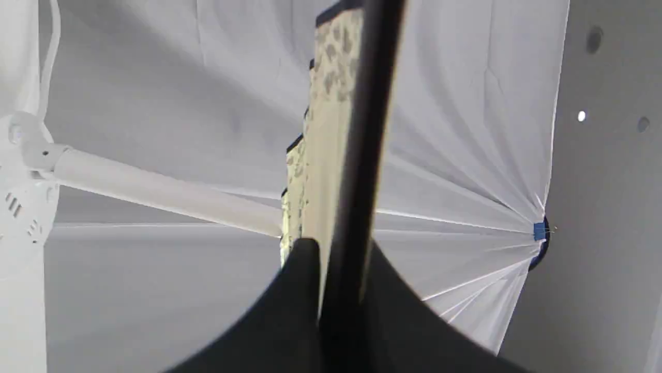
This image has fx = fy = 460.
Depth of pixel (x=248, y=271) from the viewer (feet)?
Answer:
Around 4.3 feet.
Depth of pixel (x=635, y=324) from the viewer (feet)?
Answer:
Around 7.6 feet.
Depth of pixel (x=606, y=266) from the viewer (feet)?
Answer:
Around 7.9 feet.
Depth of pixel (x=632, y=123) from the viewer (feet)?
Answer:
Around 7.4 feet.
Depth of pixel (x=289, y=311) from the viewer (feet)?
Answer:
Around 0.3 feet.
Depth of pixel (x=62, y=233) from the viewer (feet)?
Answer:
Around 3.9 feet.
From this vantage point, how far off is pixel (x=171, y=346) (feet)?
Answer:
Roughly 4.3 feet.
